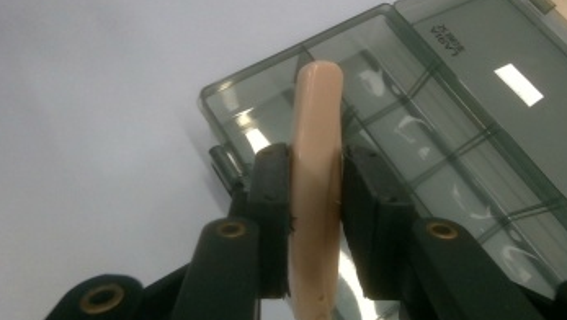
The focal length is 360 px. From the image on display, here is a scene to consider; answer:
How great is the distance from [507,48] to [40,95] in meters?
0.321

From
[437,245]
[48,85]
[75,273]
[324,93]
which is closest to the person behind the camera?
[437,245]

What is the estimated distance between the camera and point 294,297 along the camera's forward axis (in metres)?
0.092

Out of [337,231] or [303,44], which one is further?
[303,44]

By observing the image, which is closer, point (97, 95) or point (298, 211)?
point (298, 211)

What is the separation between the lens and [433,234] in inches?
2.55

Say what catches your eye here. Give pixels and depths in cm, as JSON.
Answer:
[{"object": "pale stick", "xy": [316, 190], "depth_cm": 8.7}]

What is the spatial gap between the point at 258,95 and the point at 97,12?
0.428ft

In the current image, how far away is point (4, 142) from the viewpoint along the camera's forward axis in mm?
205

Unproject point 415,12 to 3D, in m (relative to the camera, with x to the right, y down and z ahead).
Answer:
(0.098, -0.110, 0.260)

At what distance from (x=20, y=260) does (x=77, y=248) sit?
28 millimetres

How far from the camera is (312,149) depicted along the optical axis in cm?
8.6

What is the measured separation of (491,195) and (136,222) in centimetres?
20.9

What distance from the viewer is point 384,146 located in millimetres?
223

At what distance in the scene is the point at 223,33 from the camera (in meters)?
0.244

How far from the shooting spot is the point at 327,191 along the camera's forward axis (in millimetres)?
88

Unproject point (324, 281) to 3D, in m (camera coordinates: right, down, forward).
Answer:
(0.010, 0.031, 0.091)

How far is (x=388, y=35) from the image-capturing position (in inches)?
8.86
